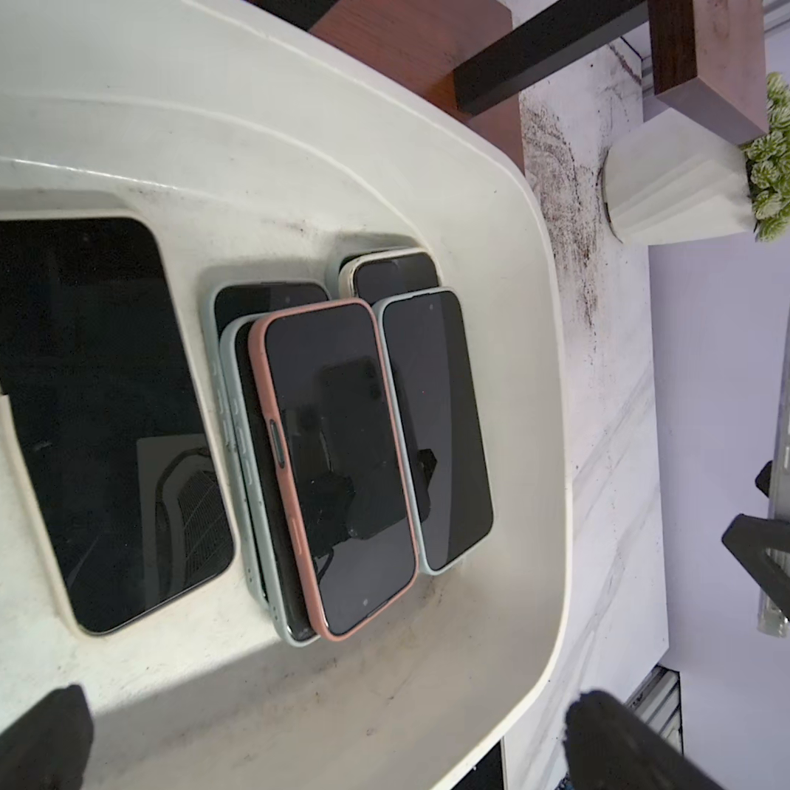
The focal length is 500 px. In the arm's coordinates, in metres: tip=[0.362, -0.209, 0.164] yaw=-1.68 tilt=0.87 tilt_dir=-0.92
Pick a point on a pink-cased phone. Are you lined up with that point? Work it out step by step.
Pink-cased phone: at (260, 355)
Spot straight below the gripper: (117, 597)
Offset right in the picture ≈ 0.051 m
Offset up in the picture ≈ 0.095 m
Picture right, in the arm's axes = (cos(yaw), sin(yaw)) = (cos(-1.68), sin(-1.68)) = (-0.109, -0.994)
Picture up, in the arm's axes = (-sin(yaw), cos(yaw)) = (0.994, -0.109)
Move = offset right * picture right + offset up * picture up = 0.051 * (-0.109, -0.994) + 0.095 * (0.994, -0.109) = (0.089, -0.061) m
Goal = tip + move = (0.362, -0.209) + (0.089, -0.061) = (0.451, -0.270) m
Length of the move = sqrt(0.089^2 + (-0.061)^2) = 0.108 m
Lined up (within 0.02 m)? 0.108 >= 0.02, so no
